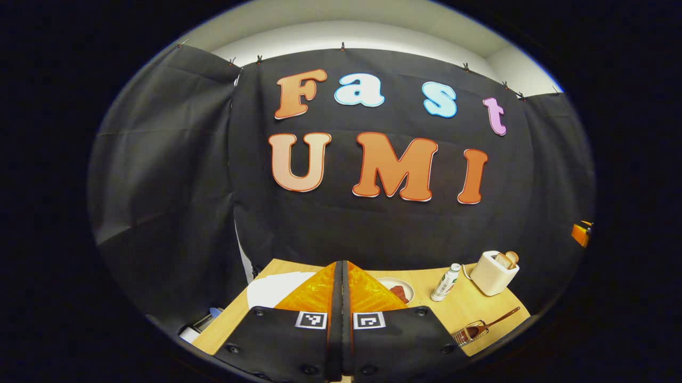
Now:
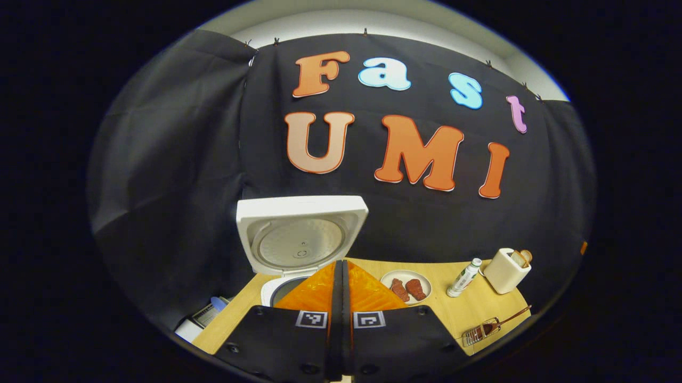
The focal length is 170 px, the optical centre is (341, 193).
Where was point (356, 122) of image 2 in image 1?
[333, 141]
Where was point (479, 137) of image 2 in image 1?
[454, 145]
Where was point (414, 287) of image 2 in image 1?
[398, 293]
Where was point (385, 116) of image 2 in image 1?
[360, 134]
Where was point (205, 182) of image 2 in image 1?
[199, 201]
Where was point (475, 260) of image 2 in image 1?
[454, 266]
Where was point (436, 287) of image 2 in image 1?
[420, 292]
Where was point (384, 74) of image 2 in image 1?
[359, 91]
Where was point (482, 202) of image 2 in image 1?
[462, 209]
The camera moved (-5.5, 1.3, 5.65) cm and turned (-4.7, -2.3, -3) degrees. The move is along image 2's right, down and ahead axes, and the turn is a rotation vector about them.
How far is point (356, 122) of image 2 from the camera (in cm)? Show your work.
Match in image 1: (333, 141)
Lens distortion: too large to triangulate
Depth ~ 65.7 cm
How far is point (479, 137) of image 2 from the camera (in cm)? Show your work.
Match in image 1: (454, 145)
Lens distortion: too large to triangulate
Depth ~ 54.3 cm
